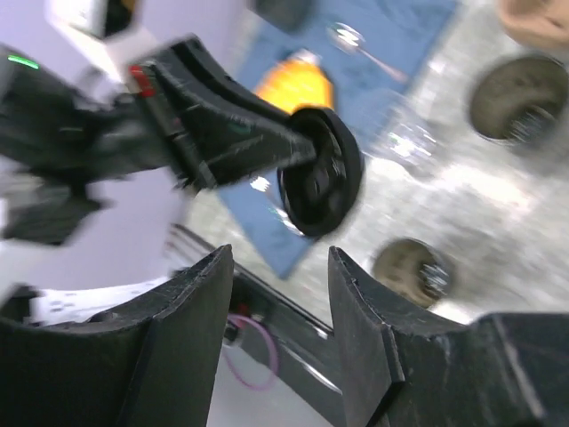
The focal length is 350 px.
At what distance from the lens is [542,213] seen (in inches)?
15.22

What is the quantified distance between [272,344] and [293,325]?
0.194 ft

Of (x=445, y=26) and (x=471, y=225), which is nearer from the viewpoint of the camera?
(x=471, y=225)

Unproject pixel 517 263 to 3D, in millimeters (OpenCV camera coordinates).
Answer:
(260, 60, 396)

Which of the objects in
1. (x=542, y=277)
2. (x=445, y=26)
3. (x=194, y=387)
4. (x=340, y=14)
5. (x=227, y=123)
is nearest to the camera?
(x=194, y=387)

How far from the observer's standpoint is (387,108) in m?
0.528

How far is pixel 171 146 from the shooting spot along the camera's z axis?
237 millimetres

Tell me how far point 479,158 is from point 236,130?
1.116 ft

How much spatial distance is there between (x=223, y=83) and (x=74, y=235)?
195 millimetres

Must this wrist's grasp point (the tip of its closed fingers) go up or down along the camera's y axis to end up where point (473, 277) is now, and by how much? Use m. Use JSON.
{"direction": "down", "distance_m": 0.063}

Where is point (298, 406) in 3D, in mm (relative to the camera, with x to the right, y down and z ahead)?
(12, 321, 572)

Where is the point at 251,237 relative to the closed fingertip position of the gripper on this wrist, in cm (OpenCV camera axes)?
(-7.3, 3.2, 53.5)

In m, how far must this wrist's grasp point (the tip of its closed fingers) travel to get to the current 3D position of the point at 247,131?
0.114

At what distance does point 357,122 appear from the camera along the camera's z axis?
559 millimetres

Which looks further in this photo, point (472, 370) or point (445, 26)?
point (445, 26)

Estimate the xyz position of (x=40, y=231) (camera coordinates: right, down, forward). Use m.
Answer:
(-0.209, 0.017, 0.287)

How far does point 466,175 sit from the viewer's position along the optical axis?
0.445 meters

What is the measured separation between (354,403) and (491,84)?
0.384m

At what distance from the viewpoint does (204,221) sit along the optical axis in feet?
2.669

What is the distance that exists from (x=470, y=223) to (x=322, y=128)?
30.1 cm

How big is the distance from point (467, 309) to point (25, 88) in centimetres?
47.8

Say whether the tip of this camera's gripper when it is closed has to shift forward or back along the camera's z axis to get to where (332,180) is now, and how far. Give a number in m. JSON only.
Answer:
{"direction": "forward", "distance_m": 0.081}

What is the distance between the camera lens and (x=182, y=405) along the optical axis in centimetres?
8.4

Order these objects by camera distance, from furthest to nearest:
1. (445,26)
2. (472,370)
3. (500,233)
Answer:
(445,26) > (500,233) > (472,370)

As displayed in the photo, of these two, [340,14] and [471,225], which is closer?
[471,225]

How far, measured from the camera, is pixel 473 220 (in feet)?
1.420

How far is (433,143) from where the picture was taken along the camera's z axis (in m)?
0.478
